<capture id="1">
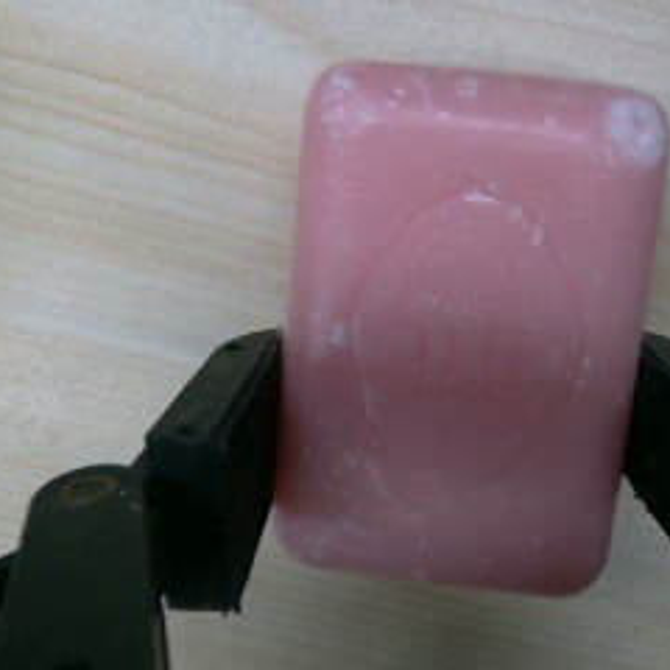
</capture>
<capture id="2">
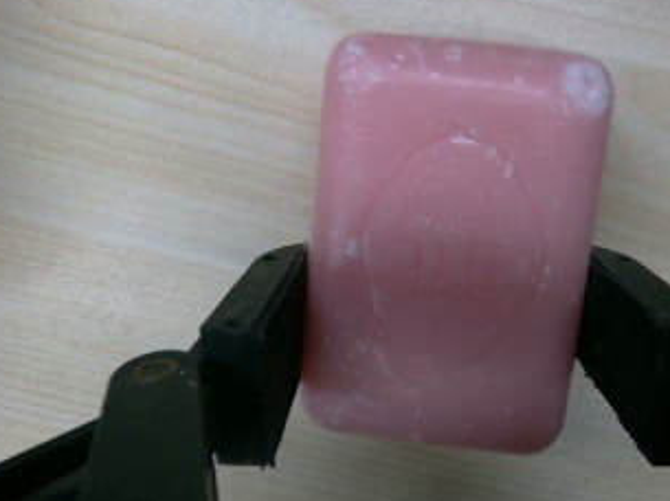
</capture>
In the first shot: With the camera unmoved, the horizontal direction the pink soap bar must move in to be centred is left.
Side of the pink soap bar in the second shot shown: right.
